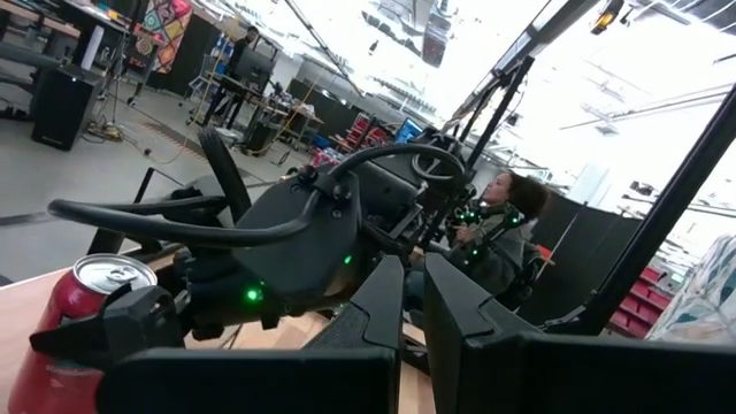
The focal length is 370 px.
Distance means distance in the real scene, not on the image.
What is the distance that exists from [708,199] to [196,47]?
667.4 centimetres

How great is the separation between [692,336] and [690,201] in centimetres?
201.2

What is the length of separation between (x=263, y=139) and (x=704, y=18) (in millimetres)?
5033

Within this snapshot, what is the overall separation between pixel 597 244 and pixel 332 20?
14.449ft

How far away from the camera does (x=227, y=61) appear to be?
528.5 cm

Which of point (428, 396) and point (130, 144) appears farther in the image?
point (130, 144)

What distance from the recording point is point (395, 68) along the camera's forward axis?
5.27 meters

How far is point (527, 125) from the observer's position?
499.5 cm

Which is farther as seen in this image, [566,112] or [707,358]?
[566,112]

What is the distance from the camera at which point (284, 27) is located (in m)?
5.36

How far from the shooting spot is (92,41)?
3.50 meters

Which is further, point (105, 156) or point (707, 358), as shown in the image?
point (105, 156)

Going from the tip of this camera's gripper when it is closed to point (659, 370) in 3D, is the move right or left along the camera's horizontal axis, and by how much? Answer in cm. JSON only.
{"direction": "right", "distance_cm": 1.8}

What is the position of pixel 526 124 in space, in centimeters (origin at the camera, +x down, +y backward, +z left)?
(-114.4, -497.7, -209.0)

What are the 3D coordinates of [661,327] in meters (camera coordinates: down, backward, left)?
(0.762, -2.392, -1.894)

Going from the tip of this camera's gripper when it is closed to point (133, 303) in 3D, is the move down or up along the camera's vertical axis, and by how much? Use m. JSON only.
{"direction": "down", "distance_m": 0.031}

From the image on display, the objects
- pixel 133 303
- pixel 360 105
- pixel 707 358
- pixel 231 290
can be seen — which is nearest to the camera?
pixel 707 358

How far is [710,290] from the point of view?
2143 millimetres

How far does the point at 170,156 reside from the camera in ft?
13.45

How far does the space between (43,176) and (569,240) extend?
14.850 ft

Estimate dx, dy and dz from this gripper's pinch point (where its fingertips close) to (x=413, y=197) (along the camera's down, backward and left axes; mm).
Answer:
(-29, -195, -25)

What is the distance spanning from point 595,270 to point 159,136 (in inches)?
201.57

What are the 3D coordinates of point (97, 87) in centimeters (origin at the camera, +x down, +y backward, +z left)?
(-104.7, -315.8, 234.3)

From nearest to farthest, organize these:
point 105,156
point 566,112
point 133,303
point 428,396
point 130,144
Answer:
point 133,303 < point 428,396 < point 105,156 < point 130,144 < point 566,112

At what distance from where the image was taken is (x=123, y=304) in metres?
0.20

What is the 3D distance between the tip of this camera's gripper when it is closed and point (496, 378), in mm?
59

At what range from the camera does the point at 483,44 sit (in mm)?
4576
